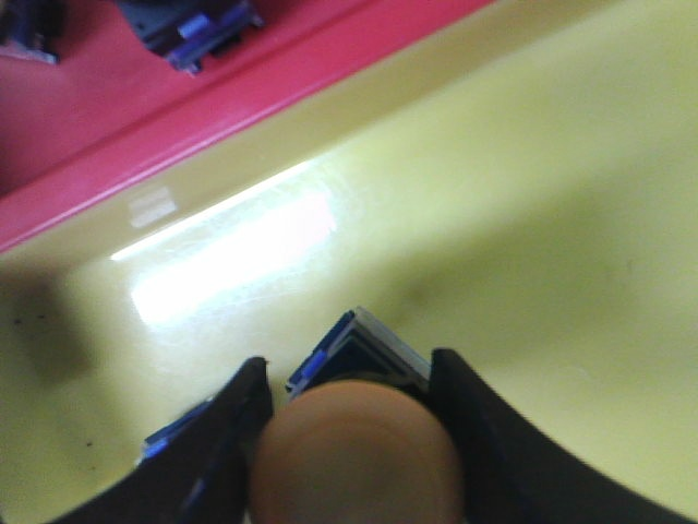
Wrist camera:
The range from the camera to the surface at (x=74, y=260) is 19 centimetres.
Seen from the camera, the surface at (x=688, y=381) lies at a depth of 18 centimetres.
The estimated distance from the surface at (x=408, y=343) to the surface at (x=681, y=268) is 9 centimetres.
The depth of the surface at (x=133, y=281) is 19 centimetres.
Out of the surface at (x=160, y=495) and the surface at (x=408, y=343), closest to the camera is the surface at (x=160, y=495).
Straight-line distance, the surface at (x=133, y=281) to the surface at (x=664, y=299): 18 centimetres.
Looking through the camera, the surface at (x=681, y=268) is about 18 centimetres away.
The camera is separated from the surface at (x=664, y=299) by 18 centimetres.
